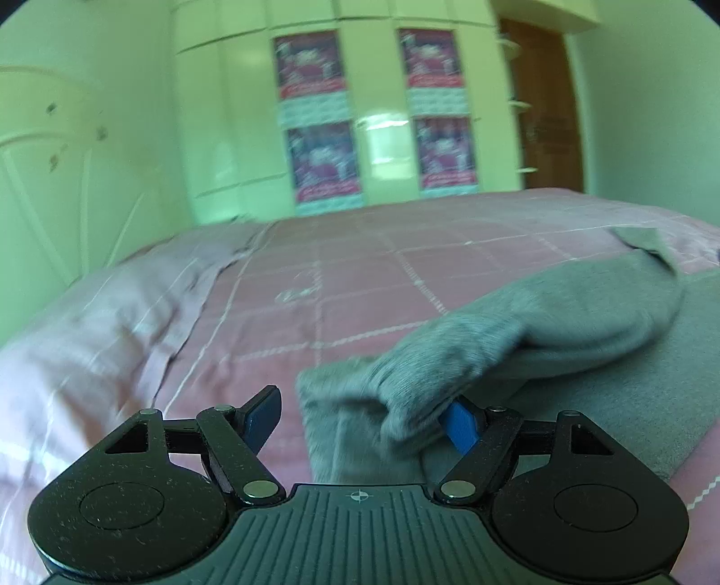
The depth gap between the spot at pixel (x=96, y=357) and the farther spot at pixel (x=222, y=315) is 0.207 m.
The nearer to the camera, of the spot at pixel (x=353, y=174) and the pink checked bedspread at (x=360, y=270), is the pink checked bedspread at (x=360, y=270).
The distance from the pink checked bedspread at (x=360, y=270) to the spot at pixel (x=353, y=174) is 1.450 m.
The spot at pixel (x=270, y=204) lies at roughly 1.814 m from the camera.
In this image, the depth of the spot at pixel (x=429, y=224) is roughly 0.856 m.
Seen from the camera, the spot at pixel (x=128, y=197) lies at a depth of 0.918 m.
